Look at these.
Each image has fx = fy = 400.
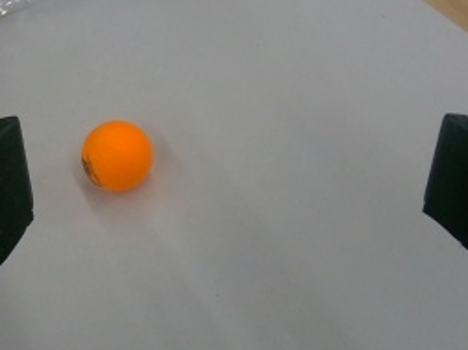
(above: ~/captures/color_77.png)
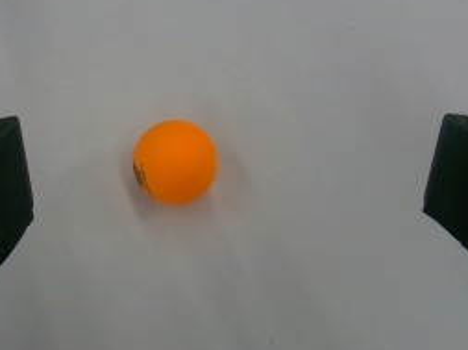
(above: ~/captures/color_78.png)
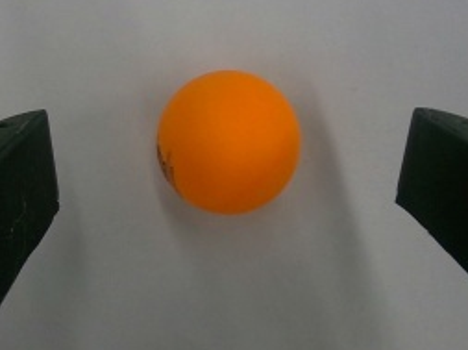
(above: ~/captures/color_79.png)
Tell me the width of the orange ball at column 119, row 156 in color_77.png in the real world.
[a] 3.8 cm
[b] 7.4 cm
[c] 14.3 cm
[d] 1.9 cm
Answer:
[a] 3.8 cm
